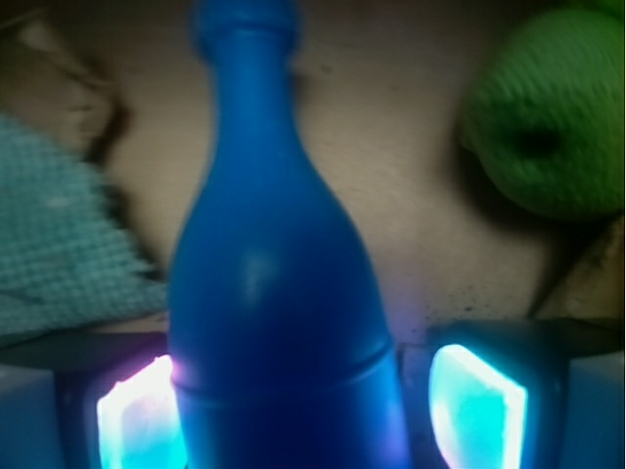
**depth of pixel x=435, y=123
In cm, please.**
9.0 cm

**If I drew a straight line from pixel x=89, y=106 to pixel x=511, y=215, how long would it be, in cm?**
12.6 cm

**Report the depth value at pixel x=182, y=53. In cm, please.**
9.1 cm

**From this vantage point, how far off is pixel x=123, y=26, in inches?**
3.6 in

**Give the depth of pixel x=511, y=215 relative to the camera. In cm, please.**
8.9 cm

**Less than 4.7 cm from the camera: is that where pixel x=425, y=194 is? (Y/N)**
N

